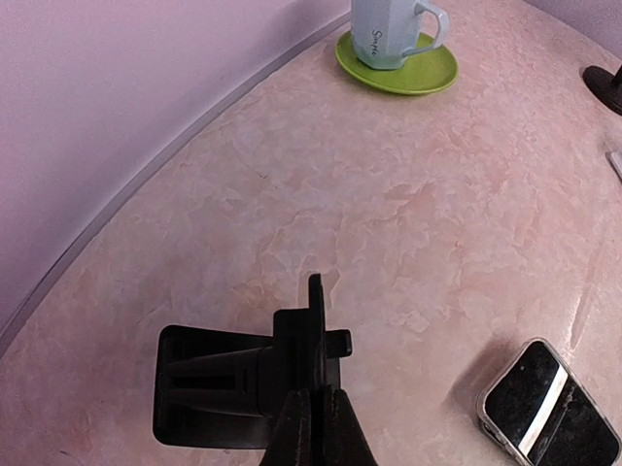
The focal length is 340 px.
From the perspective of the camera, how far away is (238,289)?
25.4 centimetres

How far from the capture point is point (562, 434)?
0.568 ft

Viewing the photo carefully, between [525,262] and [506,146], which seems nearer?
[525,262]

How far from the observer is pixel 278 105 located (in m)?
0.345

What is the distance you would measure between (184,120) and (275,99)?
10.3cm

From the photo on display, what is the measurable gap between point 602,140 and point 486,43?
0.223m

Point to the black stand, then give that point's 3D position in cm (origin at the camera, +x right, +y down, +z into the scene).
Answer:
[224,383], at (-3.5, 6.0, 12.5)

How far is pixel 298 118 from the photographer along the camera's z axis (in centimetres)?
33.5

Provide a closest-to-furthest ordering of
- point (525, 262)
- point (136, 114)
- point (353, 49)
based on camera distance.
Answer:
point (525, 262) → point (136, 114) → point (353, 49)

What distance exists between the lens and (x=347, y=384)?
0.221 m

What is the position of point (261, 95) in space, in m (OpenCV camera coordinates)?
(-0.055, -0.151, 0.354)

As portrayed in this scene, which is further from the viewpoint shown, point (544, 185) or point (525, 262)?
point (544, 185)

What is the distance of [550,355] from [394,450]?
133 mm

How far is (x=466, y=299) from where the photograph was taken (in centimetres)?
24.7

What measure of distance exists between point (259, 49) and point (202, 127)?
126mm

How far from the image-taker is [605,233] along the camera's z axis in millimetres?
270

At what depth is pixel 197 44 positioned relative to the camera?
0.968 feet

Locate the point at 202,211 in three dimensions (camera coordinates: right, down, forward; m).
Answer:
(-0.094, -0.019, 0.286)
